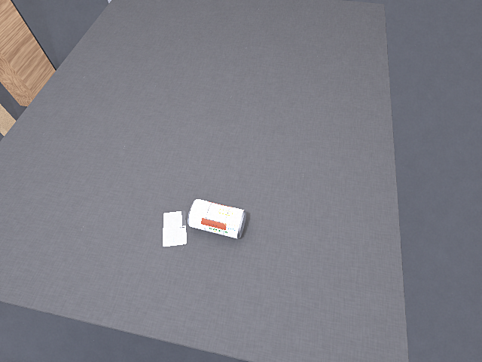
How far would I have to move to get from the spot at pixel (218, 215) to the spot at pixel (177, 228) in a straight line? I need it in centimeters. roughly 12.2 cm
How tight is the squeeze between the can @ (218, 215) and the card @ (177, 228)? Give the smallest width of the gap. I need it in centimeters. roughly 1.7 cm
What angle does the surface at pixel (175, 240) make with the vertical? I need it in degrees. roughly 90°
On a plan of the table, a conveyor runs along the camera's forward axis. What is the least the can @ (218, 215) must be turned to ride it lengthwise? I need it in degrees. roughly 73°
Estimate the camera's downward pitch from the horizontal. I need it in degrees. roughly 58°
